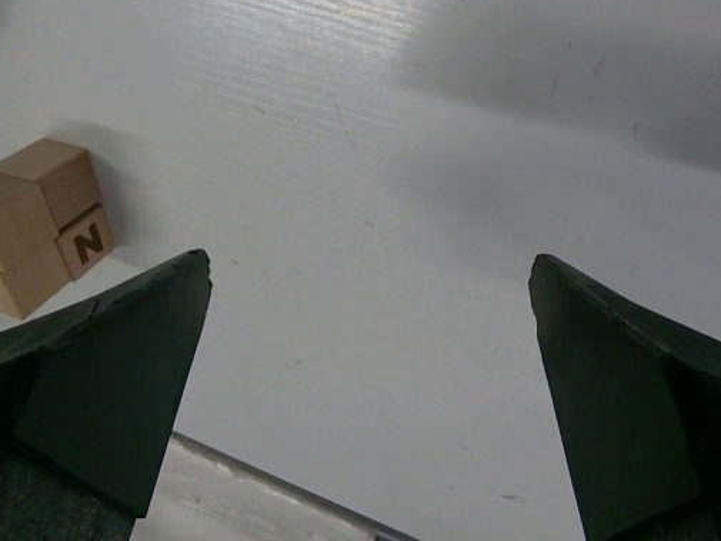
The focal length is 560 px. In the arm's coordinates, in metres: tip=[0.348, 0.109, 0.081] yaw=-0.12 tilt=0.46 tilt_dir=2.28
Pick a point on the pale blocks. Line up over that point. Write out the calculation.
Pale blocks: pixel (27, 221)
Spot straight below the gripper: (440, 150)
Offset right in the image: about -0.175 m
Offset up in the image: about -0.045 m
Image right, in the arm's axes = (cos(yaw), sin(yaw)) = (cos(-0.12), sin(-0.12)) = (0.993, -0.120)
Image up, in the arm's axes = (-sin(yaw), cos(yaw)) = (0.120, 0.993)
Move = offset right * image right + offset up * image up = -0.175 * (0.993, -0.120) + (-0.045) * (0.120, 0.993) = (-0.179, -0.024) m
Target = tip + move = (0.348, 0.109) + (-0.179, -0.024) = (0.169, 0.085) m
Distance to move = sqrt((-0.179)^2 + (-0.024)^2) = 0.181 m
Lined up already (within 0.02 m)? 0.181 >= 0.02, so no
